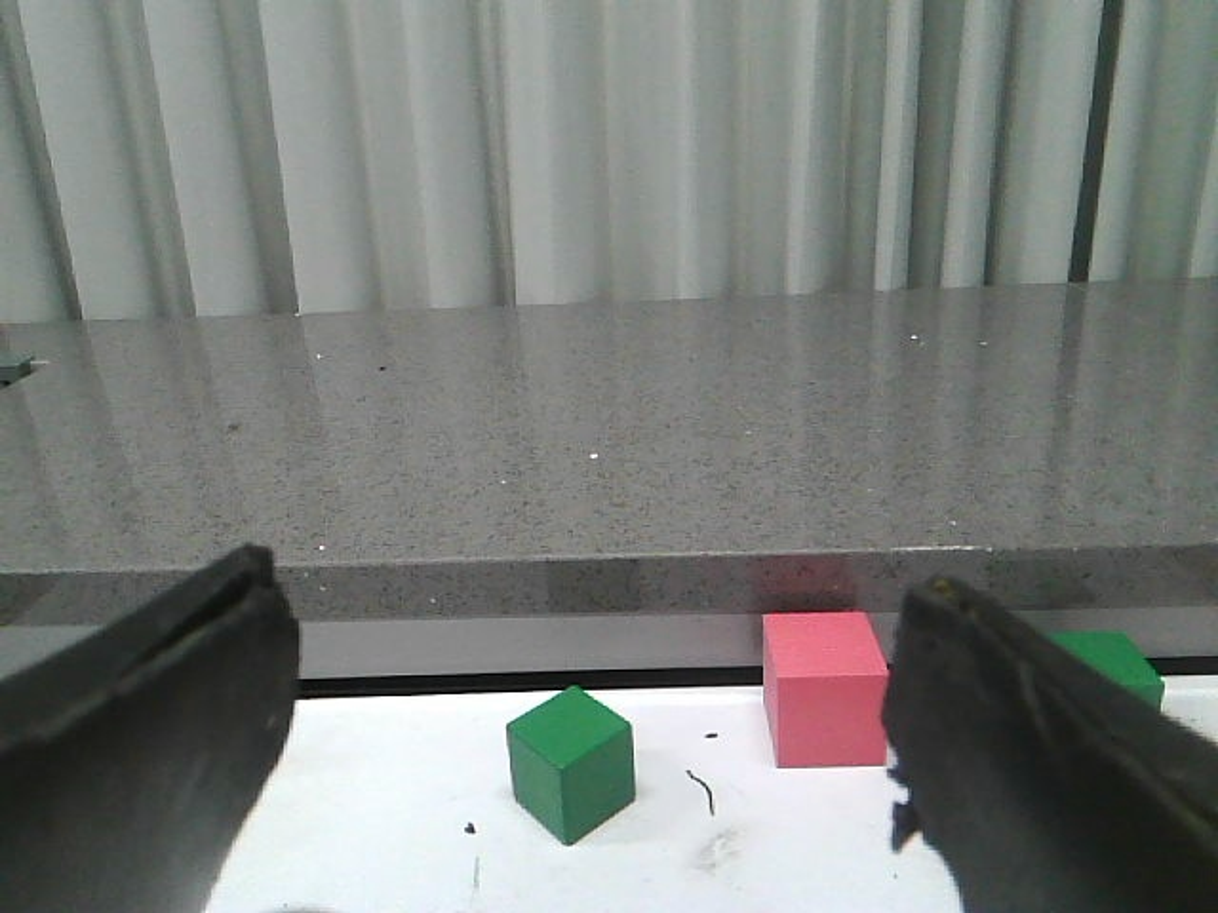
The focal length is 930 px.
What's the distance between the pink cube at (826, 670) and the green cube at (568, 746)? Around 0.143 m.
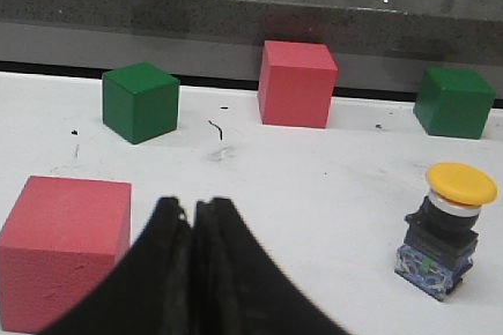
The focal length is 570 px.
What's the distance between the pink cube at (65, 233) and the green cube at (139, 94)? Around 0.191 m.
